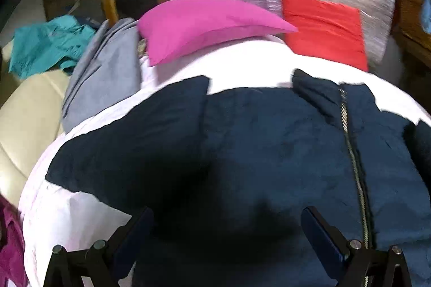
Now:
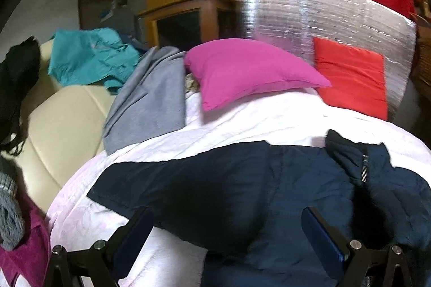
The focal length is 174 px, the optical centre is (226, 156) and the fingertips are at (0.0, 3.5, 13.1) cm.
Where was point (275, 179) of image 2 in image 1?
[226, 121]
